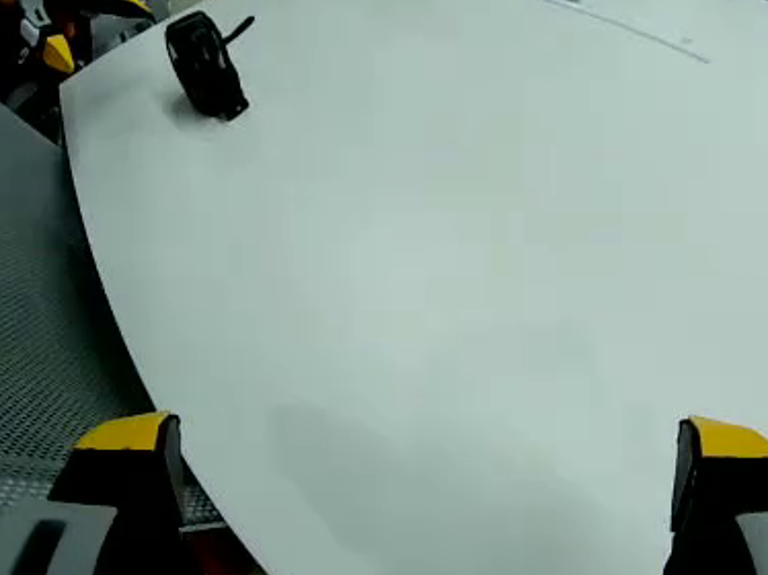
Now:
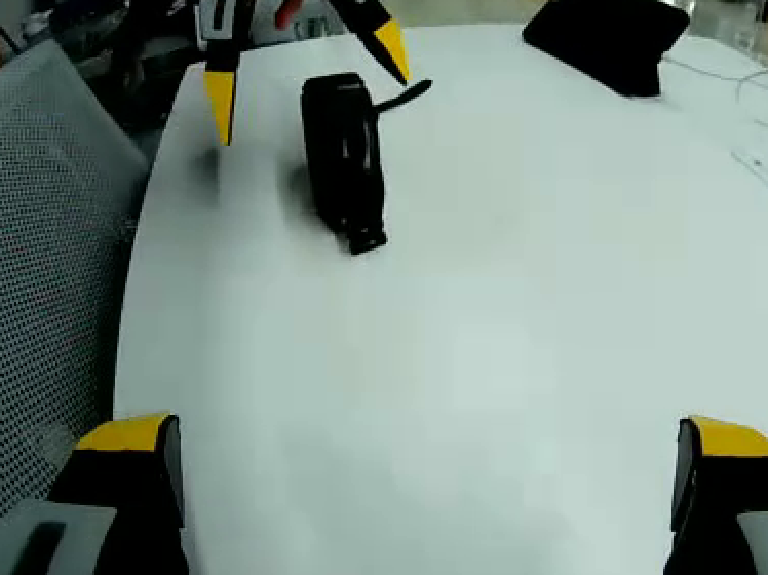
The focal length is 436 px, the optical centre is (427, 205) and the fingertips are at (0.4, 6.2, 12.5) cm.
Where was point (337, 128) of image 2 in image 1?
[198, 45]
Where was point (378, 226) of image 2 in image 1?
[242, 100]
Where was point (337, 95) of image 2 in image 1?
[193, 26]
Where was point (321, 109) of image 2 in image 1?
[184, 38]
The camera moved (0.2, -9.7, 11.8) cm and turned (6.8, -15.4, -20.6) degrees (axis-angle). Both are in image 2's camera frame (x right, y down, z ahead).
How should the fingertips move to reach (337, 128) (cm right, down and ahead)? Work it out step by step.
In image 1: (198, 45)
Lens distortion: too large to triangulate
Estimated depth ≈ 25.6 cm
Right of the camera = (x - centre x) × depth / focal length = (337 - 427) × 25.6 / 436 = -5.3 cm
Down from the camera = (y - centre y) × depth / focal length = (128 - 205) × 25.6 / 436 = -4.5 cm
Offset = (right, down, depth) - fingertips = (-5.3, -4.5, 25.6) - (0.4, 6.2, 12.5) = (-5.7, -10.7, 13.1) cm
Between the fingers? no
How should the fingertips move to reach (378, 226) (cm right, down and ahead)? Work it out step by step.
In image 1: (242, 100)
Lens distortion: too large to triangulate
Estimated depth ≈ 27.2 cm
Right of the camera = (x - centre x) × depth / focal length = (378 - 427) × 27.2 / 436 = -3.1 cm
Down from the camera = (y - centre y) × depth / focal length = (226 - 205) × 27.2 / 436 = 1.3 cm
Offset = (right, down, depth) - fingertips = (-3.1, 1.3, 27.2) - (0.4, 6.2, 12.5) = (-3.5, -4.9, 14.7) cm
Between the fingers? no
